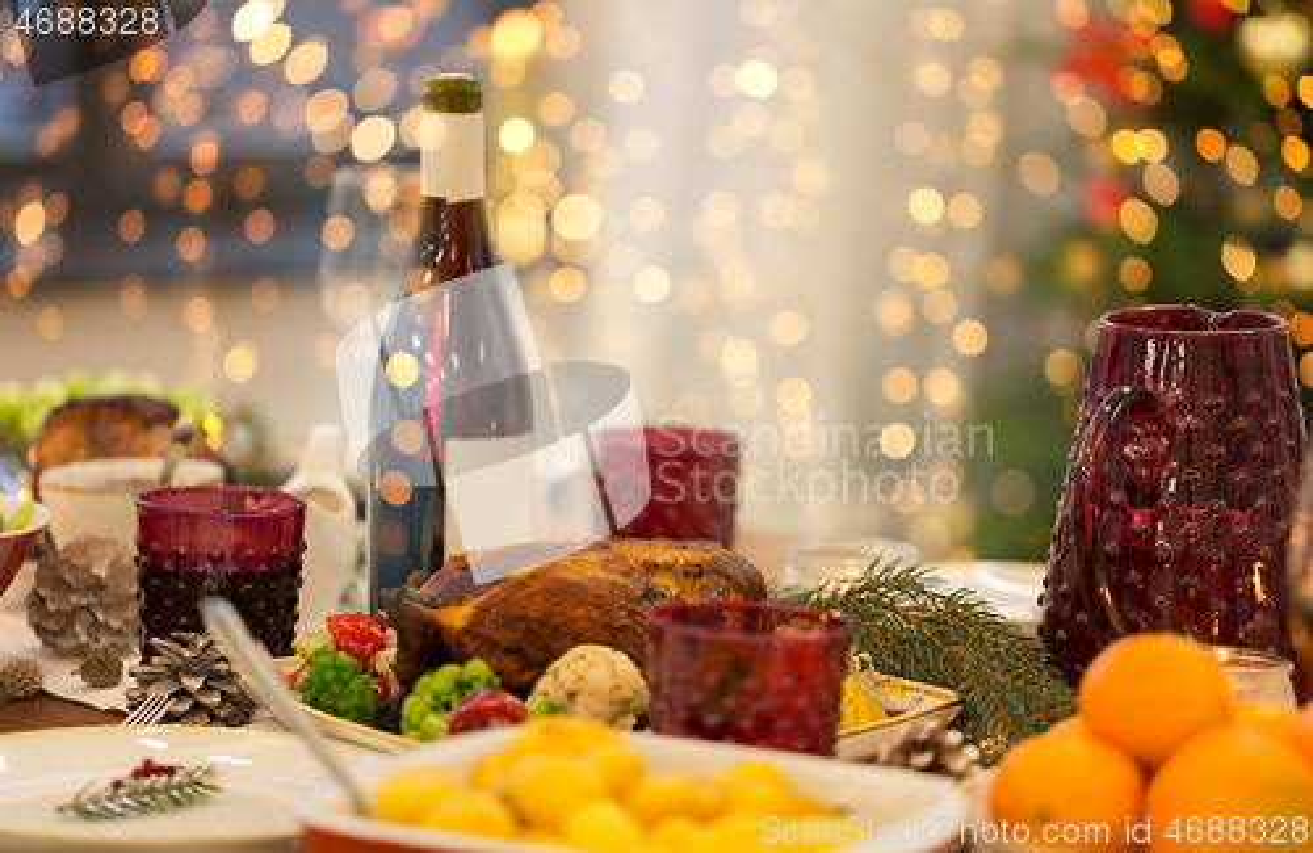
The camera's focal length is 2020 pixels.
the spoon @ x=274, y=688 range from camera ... 82.3 cm
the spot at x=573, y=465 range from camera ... 122.8 cm
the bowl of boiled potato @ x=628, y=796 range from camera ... 79.7 cm
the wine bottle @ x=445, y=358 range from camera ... 132.7 cm
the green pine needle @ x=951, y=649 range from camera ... 110.1 cm
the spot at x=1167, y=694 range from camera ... 82.8 cm
